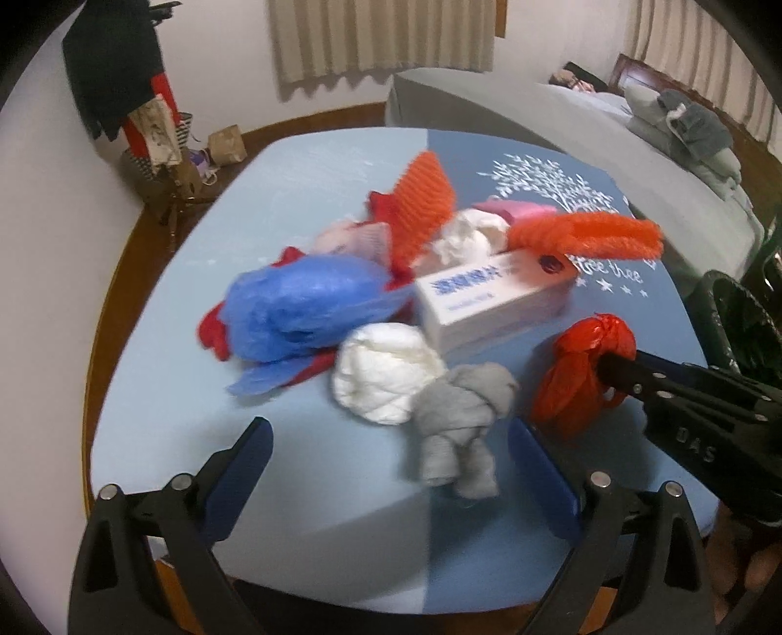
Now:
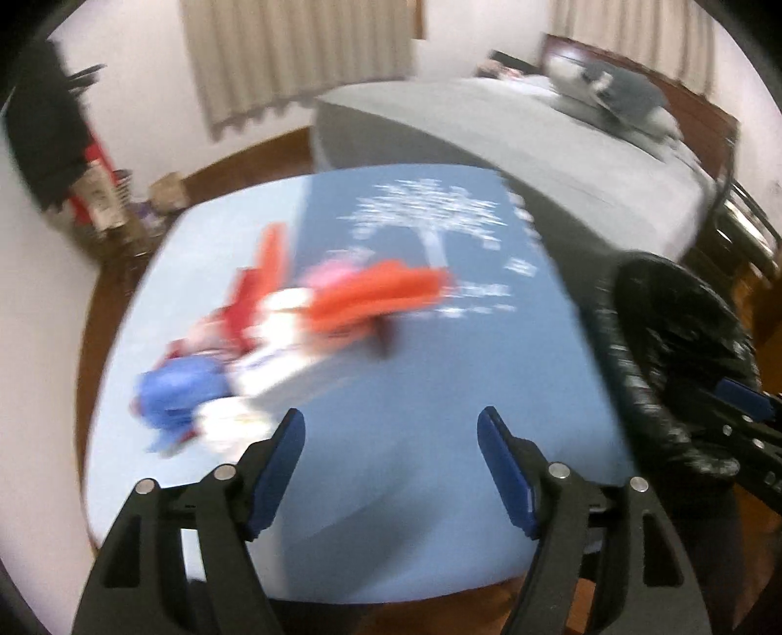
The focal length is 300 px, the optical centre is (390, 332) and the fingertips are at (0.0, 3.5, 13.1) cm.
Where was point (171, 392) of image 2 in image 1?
[308, 300]
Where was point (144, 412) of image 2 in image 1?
[238, 333]
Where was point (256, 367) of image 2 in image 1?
[446, 287]
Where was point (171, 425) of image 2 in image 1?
[278, 358]
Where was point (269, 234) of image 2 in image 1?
[425, 160]
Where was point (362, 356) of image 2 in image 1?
[551, 304]
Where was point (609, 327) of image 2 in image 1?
[722, 332]
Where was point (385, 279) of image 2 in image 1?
[622, 218]
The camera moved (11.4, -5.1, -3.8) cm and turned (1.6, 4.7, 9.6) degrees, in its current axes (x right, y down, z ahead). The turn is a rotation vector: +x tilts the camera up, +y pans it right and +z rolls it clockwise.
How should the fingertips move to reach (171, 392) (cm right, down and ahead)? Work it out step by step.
Match in image 1: (308, 300)
Lens distortion: too large to triangulate
Depth by eye ≈ 18.0 cm
Right of the camera ≈ -16.7 cm
Down from the camera ≈ 4.6 cm
Offset = (right, down, depth) − fingertips = (-16.7, 4.6, 18.0) − (0.0, 3.5, 13.1) = (-16.7, 1.1, 4.9) cm
Between the fingers? no
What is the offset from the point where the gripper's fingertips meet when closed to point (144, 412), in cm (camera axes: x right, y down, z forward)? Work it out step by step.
Match in image 1: (238, 333)
Lens distortion: too large to triangulate
Depth by eye ≈ 17.7 cm
Right of the camera ≈ -20.1 cm
Down from the camera ≈ 6.5 cm
Offset = (right, down, depth) − fingertips = (-20.1, 6.5, 17.7) − (0.0, 3.5, 13.1) = (-20.1, 3.0, 4.6) cm
Between the fingers? no
